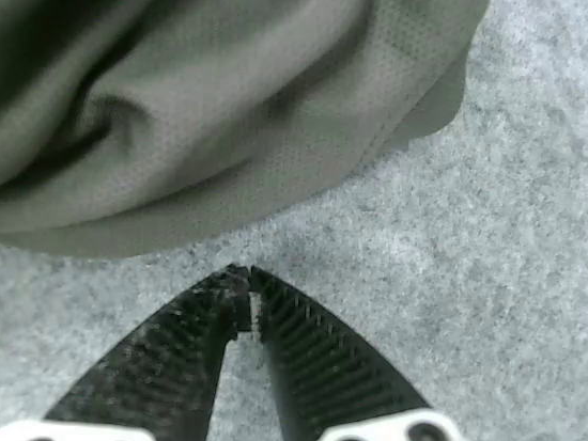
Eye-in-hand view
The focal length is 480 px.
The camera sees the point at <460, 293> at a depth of 15cm.
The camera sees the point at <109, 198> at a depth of 11cm.
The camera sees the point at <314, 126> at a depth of 12cm.
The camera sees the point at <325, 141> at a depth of 12cm.
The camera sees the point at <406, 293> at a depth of 15cm.
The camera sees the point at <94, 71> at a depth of 11cm.
